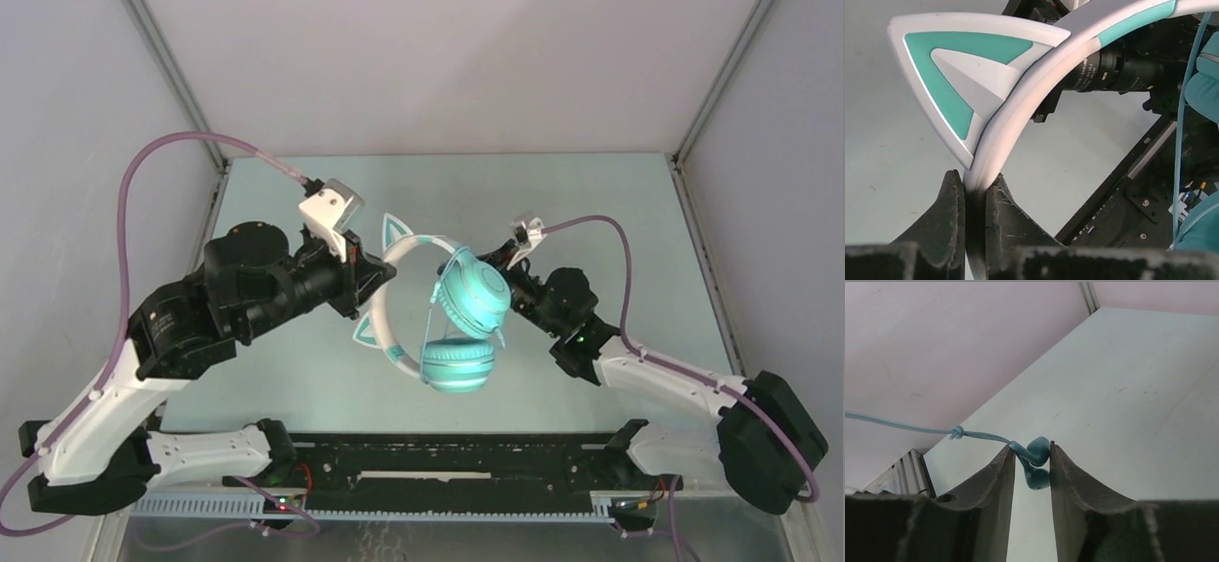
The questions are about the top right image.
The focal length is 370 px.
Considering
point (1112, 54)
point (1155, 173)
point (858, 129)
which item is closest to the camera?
point (1112, 54)

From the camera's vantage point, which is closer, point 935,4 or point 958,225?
point 958,225

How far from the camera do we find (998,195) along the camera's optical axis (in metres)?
0.11

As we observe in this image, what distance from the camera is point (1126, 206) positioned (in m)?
0.62

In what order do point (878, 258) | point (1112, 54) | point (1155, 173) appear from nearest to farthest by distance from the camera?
point (878, 258)
point (1112, 54)
point (1155, 173)

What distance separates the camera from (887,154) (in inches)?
21.03

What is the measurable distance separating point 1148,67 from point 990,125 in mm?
254

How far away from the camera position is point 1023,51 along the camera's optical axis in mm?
108

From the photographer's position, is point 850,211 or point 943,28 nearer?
point 943,28

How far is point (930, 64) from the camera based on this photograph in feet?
0.35

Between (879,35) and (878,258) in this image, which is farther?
(879,35)

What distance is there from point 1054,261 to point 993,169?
0.09 metres

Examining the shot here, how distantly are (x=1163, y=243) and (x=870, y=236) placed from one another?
44.8 cm

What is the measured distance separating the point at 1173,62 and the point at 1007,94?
262 mm

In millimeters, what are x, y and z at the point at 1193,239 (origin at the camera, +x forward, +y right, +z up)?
(188, 77, -48)

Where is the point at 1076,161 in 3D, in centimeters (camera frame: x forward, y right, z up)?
(62.3, 7.0, -3.5)

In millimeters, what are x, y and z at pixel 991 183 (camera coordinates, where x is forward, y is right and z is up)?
(123, -14, -15)

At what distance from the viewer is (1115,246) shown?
58.7cm

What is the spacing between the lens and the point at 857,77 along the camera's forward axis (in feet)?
1.85

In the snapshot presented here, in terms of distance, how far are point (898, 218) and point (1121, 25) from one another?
0.48 meters

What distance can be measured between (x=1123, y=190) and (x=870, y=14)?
1.742ft

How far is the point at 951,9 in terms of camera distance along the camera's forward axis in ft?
2.20

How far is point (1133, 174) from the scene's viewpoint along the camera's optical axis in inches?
25.21
